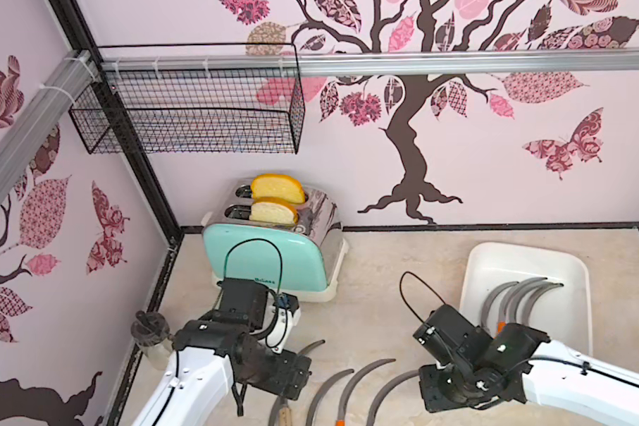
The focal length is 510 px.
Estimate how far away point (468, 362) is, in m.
0.623
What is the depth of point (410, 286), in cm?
113.4
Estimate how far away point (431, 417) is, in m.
0.936
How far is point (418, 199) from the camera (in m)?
1.230
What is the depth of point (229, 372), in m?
0.578
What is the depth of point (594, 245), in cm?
120.1
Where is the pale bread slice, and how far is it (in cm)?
(271, 211), 99.8 cm
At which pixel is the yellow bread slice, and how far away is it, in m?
(269, 183), 1.017 m
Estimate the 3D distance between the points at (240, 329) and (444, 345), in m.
0.251
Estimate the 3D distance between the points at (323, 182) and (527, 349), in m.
0.756
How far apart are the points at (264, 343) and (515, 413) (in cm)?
48.1
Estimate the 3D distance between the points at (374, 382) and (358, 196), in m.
0.466
